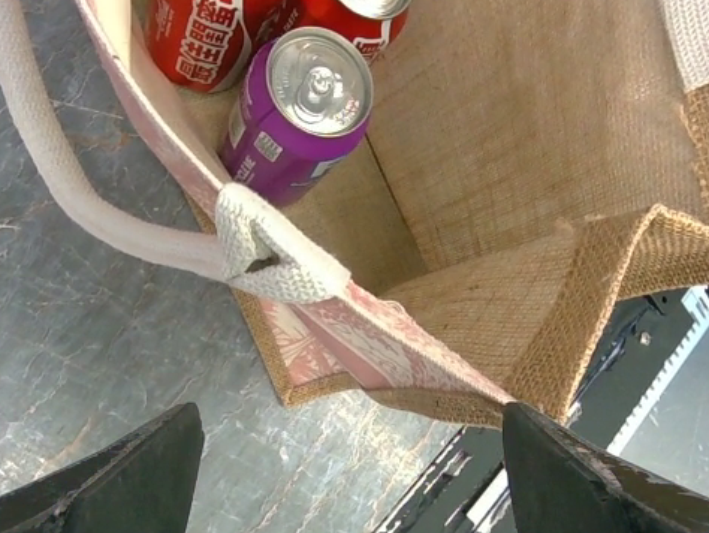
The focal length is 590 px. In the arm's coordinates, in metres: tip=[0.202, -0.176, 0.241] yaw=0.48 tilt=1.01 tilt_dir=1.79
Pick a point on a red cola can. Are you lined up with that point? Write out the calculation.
Red cola can: at (207, 21)
Going straight down, the gripper lands at: (212, 396)
Error right in the image ≈ -0.018 m
Error up in the image ≈ 0.186 m
Image right, in the arm's axes = (cos(yaw), sin(yaw)) = (cos(0.48), sin(0.48)) = (0.887, 0.462)
Image up, in the arm's axes = (-sin(yaw), cos(yaw)) = (-0.462, 0.887)
Move = error right × image right + error up × image up = -0.018 × (0.887, 0.462) + 0.186 × (-0.462, 0.887) = (-0.102, 0.157) m
Goal = tip + move = (0.202, -0.176) + (-0.102, 0.157) = (0.100, -0.019) m
Length of the move = √((-0.102)² + 0.157²) = 0.187 m
Lined up (within 0.02 m)? 0.187 ≥ 0.02, so no
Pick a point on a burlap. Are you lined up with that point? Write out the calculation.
Burlap: at (539, 178)
Going straight down, the gripper lands at: (212, 396)
Error right in the image ≈ 0.139 m
Error up in the image ≈ 0.108 m
Image right, in the arm's axes = (cos(yaw), sin(yaw)) = (cos(0.48), sin(0.48)) = (0.887, 0.462)
Image up, in the arm's axes = (-sin(yaw), cos(yaw)) = (-0.462, 0.887)
Move = error right × image right + error up × image up = 0.139 × (0.887, 0.462) + 0.108 × (-0.462, 0.887) = (0.073, 0.160) m
Goal = tip + move = (0.202, -0.176) + (0.073, 0.160) = (0.275, -0.016) m
Length of the move = √(0.073² + 0.160²) = 0.176 m
Lined up (within 0.02 m)? 0.176 ≥ 0.02, so no
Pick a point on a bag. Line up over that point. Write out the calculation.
Bag: at (579, 148)
Going straight down, the gripper lands at: (212, 396)
Error right in the image ≈ 0.136 m
Error up in the image ≈ 0.111 m
Image right, in the arm's axes = (cos(yaw), sin(yaw)) = (cos(0.48), sin(0.48)) = (0.887, 0.462)
Image up, in the arm's axes = (-sin(yaw), cos(yaw)) = (-0.462, 0.887)
Move = error right × image right + error up × image up = 0.136 × (0.887, 0.462) + 0.111 × (-0.462, 0.887) = (0.069, 0.161) m
Goal = tip + move = (0.202, -0.176) + (0.069, 0.161) = (0.271, -0.015) m
Length of the move = √(0.069² + 0.161²) = 0.175 m
Lined up before moving (within 0.02 m)? 0.175 ≥ 0.02, so no
